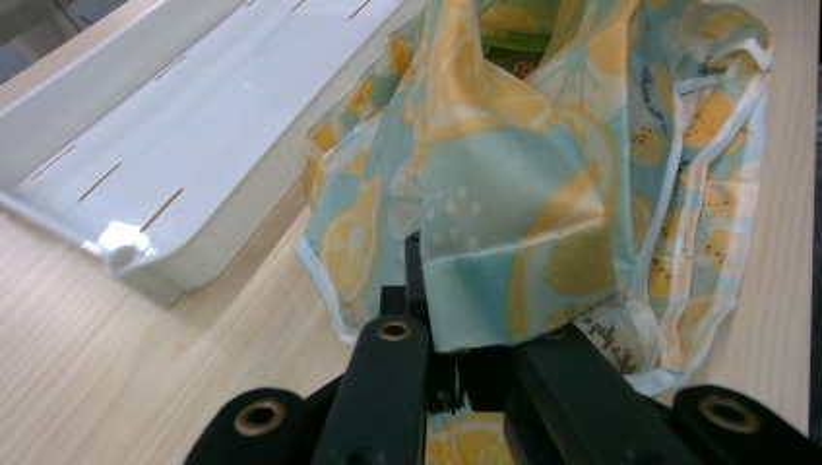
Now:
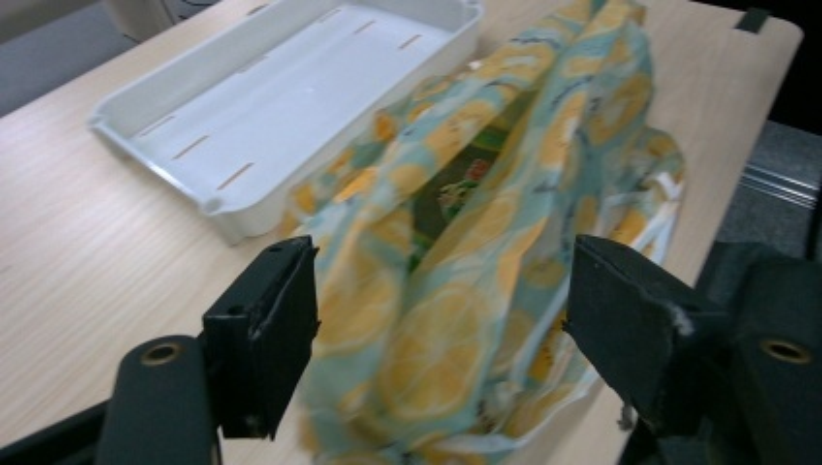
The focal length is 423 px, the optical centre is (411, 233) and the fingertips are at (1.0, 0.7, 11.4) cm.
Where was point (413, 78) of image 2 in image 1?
[372, 46]
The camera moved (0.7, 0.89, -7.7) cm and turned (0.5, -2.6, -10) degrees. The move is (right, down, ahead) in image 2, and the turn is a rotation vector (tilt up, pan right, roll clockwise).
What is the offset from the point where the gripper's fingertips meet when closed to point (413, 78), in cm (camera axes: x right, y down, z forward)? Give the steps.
In image 1: (372, 46)
Lens distortion: small
With the camera's turn undone = (372, 46) rotated by (-0.5, 2.6, 10) degrees = (424, 48)
Parallax in y = 48 - 78 = -30 px
Pixels from centre = 48 - 233 = -185 px
Depth = (focal length · move down - pixels from centre · move ahead) / parallax = (423 · 0.89 - (-185) · (-7.7)) / (-30) = (376.47 - 1424.5) / (-30) = -1048.03 / (-30) = 34.9 cm
Right of the camera = (x - centre x) · depth / focal length = (413 - 411) · 34.9 / 423 = 0.2 cm
Down from the camera = (y - centre y) · depth / focal length = (78 - 233) · 34.9 / 423 = -12.8 cm
From the fingertips = (right, down, depth) - fingertips = (0.2, -12.8, 34.9) - (1.0, 0.7, 11.4) = (-0.8, -13.5, 23.5) cm
Between the fingers? no
